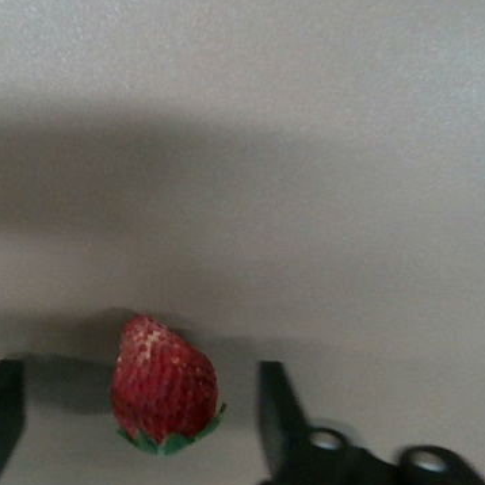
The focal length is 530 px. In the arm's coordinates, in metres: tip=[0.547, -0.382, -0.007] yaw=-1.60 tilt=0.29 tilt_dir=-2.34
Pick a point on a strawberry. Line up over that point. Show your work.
Strawberry: at (164, 381)
Spot straight below the gripper: (140, 383)
Gap right in the image ≈ 0.002 m
Gap up in the image ≈ 0.021 m
Image right, in the arm's axes = (cos(yaw), sin(yaw)) = (cos(-1.60), sin(-1.60)) = (-0.029, -1.000)
Image up, in the arm's axes = (-sin(yaw), cos(yaw)) = (1.000, -0.029)
Move = gap right · image right + gap up · image up = 0.002 · (-0.029, -1.000) + 0.021 · (1.000, -0.029) = (0.021, -0.003) m
Target = tip + move = (0.547, -0.382) + (0.021, -0.003) = (0.568, -0.385) m
Distance to move = √(0.021² + (-0.003)²) = 0.021 m
Already lined up (within 0.02 m)? 0.021 ≥ 0.02, so no
